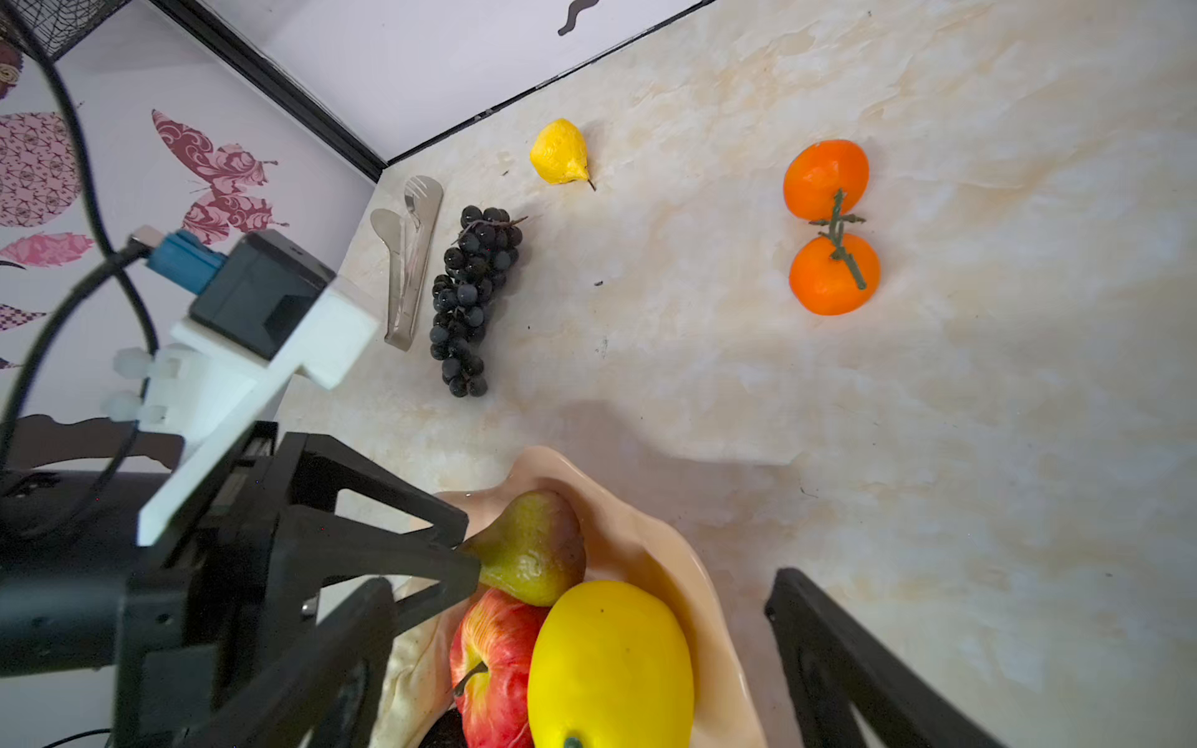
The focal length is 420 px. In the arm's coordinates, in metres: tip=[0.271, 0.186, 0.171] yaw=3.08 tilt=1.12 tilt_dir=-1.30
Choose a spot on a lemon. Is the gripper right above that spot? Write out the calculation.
Lemon: pixel (608, 676)
Spot straight below the gripper: (711, 606)
Gap right in the image ≈ -0.030 m
Gap up in the image ≈ -0.020 m
Image right, in the arm's axes = (cos(yaw), sin(yaw)) = (cos(3.08), sin(3.08)) = (-0.998, 0.062)
Image up, in the arm's axes = (-sin(yaw), cos(yaw)) = (-0.062, -0.998)
Move = gap right × image right + gap up × image up = -0.030 × (-0.998, 0.062) + (-0.020) × (-0.062, -0.998) = (0.031, 0.018) m
Goal = tip + move = (0.271, 0.186) + (0.031, 0.018) = (0.302, 0.204) m
Length of the move = √(0.031² + 0.018²) = 0.036 m
Lined up (within 0.02 m)? 0.036 ≥ 0.02, so no
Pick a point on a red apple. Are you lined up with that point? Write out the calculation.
Red apple: pixel (500, 624)
Spot straight below the gripper: (711, 606)
Gap right in the image ≈ -0.101 m
Gap up in the image ≈ -0.005 m
Image right, in the arm's axes = (cos(yaw), sin(yaw)) = (cos(3.08), sin(3.08)) = (-0.998, 0.062)
Image up, in the arm's axes = (-sin(yaw), cos(yaw)) = (-0.062, -0.998)
Move = gap right × image right + gap up × image up = -0.101 × (-0.998, 0.062) + (-0.005) × (-0.062, -0.998) = (0.101, -0.001) m
Goal = tip + move = (0.271, 0.186) + (0.101, -0.001) = (0.372, 0.185) m
Length of the move = √(0.101² + (-0.001)²) = 0.101 m
Lined up (within 0.02 m)? 0.101 ≥ 0.02, so no
